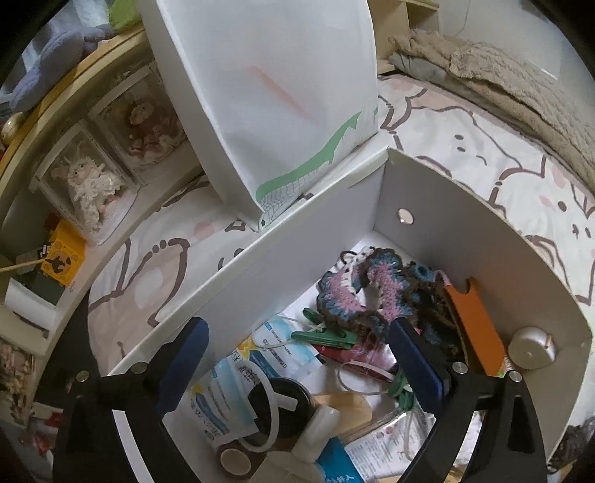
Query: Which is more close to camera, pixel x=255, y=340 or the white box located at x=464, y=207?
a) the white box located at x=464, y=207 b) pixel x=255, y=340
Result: a)
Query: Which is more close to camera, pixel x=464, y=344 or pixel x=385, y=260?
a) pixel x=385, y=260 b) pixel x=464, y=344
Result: b)
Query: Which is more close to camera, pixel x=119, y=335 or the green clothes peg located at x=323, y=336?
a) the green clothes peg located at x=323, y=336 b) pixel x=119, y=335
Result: a)
